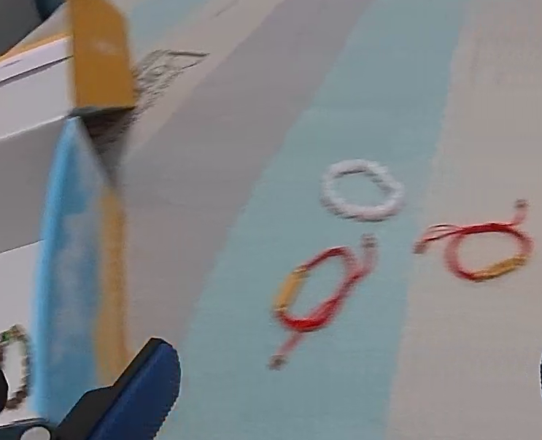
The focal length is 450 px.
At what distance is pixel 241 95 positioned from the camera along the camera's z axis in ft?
1.68

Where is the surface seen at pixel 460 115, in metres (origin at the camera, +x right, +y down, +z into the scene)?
(0.198, -0.112, 0.437)

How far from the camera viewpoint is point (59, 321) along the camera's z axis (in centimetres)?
22.8

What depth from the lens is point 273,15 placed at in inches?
25.63

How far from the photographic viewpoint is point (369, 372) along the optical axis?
0.28 m

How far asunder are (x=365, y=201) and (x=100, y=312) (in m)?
0.23

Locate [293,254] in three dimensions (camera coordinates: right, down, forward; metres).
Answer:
(0.017, 0.026, 0.348)

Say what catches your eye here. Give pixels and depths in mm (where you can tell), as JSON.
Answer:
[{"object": "white bead bracelet", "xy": [359, 190]}, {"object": "yellow tube", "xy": [290, 292], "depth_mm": 322}, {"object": "striped bed cover", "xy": [353, 53], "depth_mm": 543}]

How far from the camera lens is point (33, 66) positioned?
0.51 meters

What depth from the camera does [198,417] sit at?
280 mm

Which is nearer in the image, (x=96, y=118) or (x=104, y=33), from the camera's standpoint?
(x=104, y=33)

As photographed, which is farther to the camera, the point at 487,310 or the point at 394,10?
the point at 394,10

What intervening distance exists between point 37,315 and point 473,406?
0.26 metres

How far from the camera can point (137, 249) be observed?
0.38 m

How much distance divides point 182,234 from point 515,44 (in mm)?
504

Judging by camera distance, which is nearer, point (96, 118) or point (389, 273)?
point (389, 273)

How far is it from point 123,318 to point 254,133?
0.747 ft

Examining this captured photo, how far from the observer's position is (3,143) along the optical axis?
12.64 inches
